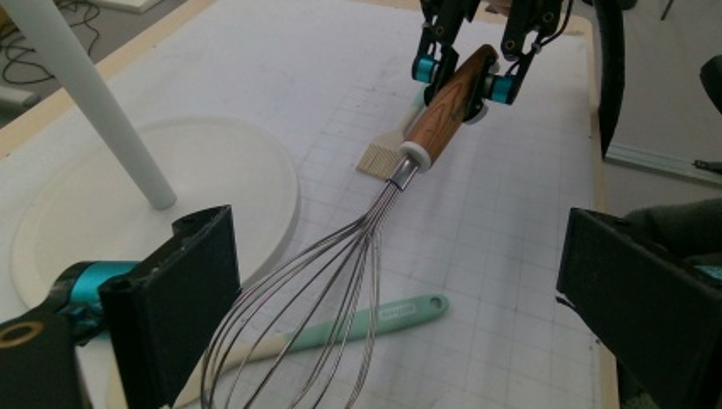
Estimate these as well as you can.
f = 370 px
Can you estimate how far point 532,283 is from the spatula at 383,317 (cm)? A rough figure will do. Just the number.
11
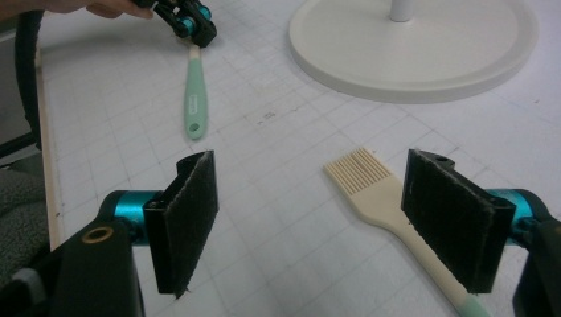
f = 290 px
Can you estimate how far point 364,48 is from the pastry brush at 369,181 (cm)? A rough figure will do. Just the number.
13
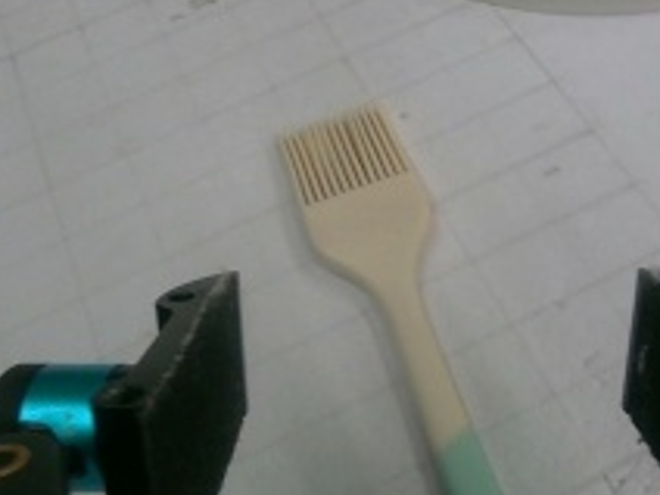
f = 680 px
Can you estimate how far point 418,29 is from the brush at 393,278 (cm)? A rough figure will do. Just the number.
9
